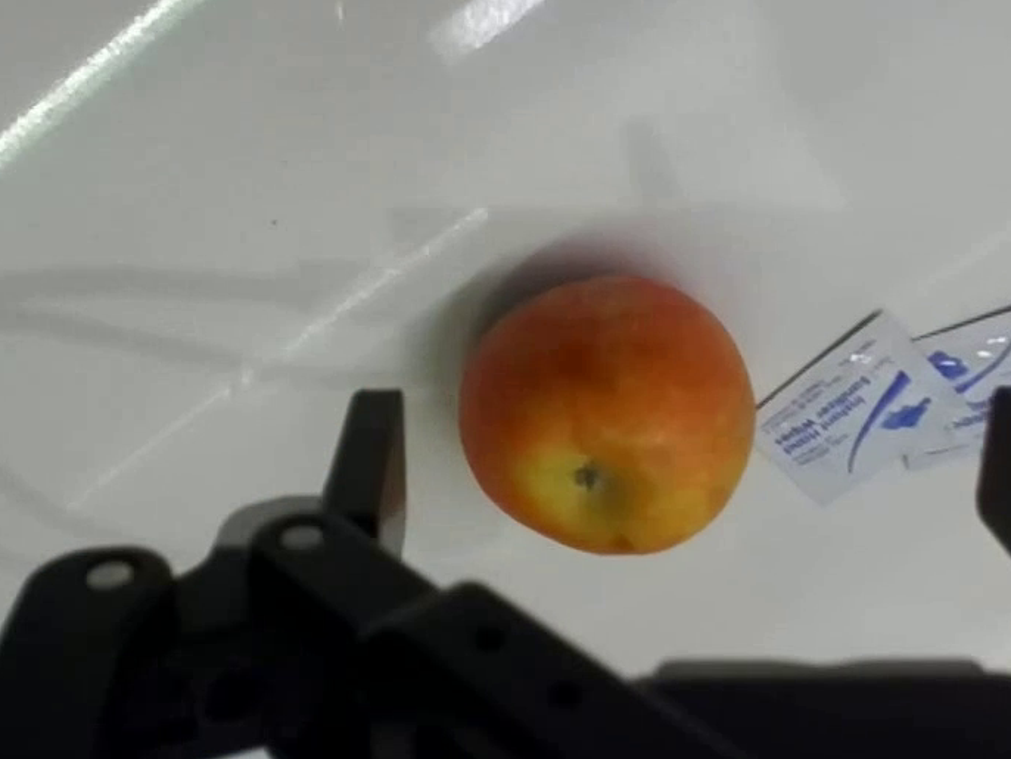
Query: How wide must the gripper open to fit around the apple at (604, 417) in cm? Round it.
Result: From the image, the width of the apple at (604, 417) is estimated at 8 centimeters.
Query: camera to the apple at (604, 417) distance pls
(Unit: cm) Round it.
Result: The distance between the camera and the apple at (604, 417) comes out to 26 centimeters.
